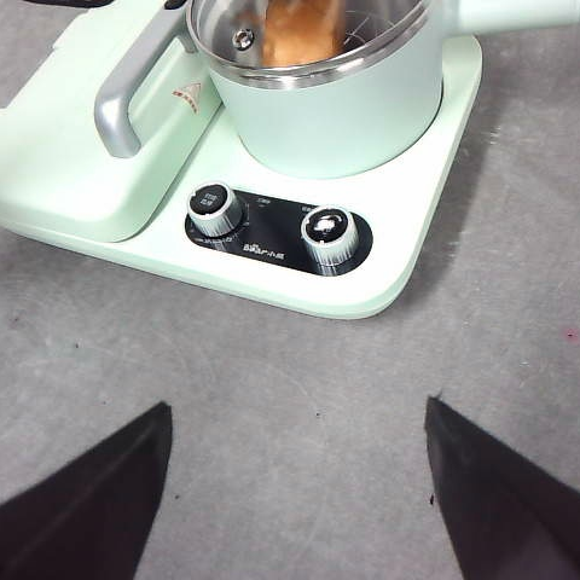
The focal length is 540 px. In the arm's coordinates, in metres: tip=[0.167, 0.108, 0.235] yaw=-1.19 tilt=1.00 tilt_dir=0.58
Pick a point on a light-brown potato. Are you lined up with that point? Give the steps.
Light-brown potato: pixel (300, 29)
Where the gripper would land if it went straight down: (410, 561)
Offset right in the picture ≈ -0.020 m
Offset up in the picture ≈ 0.275 m
Picture right, in the arm's axes = (cos(yaw), sin(yaw)) = (cos(-1.19), sin(-1.19)) = (0.372, -0.928)
Picture up, in the arm's axes = (-sin(yaw), cos(yaw)) = (0.928, 0.372)
Move = offset right × picture right + offset up × picture up = -0.020 × (0.372, -0.928) + 0.275 × (0.928, 0.372) = (0.248, 0.121) m
Target = tip + move = (0.167, 0.108) + (0.248, 0.121) = (0.415, 0.229) m
Distance to move = √(0.248² + 0.121²) = 0.276 m
Lined up (within 0.02 m)? 0.276 ≥ 0.02, so no
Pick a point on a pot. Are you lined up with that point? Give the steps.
Pot: pixel (342, 115)
Where the gripper would land if it went straight down: (410, 561)
Offset right in the picture ≈ -0.002 m
Offset up in the picture ≈ 0.226 m
Picture right, in the arm's axes = (cos(yaw), sin(yaw)) = (cos(-1.19), sin(-1.19)) = (0.372, -0.928)
Picture up, in the arm's axes = (-sin(yaw), cos(yaw)) = (0.928, 0.372)
Move = offset right × picture right + offset up × picture up = -0.002 × (0.372, -0.928) + 0.226 × (0.928, 0.372) = (0.209, 0.086) m
Target = tip + move = (0.167, 0.108) + (0.209, 0.086) = (0.376, 0.194) m
Distance to move = √(0.209² + 0.086²) = 0.226 m
Lined up (within 0.02 m)? 0.226 ≥ 0.02, so no
